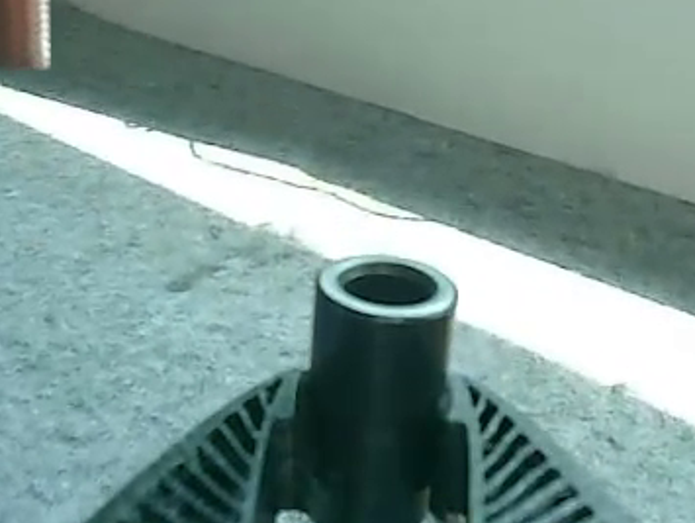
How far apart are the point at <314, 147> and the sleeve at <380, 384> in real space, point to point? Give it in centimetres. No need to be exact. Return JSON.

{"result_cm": 42}

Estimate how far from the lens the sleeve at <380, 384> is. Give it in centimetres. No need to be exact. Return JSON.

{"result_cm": 11}

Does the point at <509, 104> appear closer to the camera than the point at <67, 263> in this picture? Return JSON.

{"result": false}

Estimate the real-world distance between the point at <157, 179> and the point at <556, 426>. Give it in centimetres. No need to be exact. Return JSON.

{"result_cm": 26}

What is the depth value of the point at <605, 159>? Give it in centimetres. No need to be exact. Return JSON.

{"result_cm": 50}

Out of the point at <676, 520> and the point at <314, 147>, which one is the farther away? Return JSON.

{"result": "point at <314, 147>"}

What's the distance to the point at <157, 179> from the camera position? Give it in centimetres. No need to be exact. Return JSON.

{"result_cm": 48}

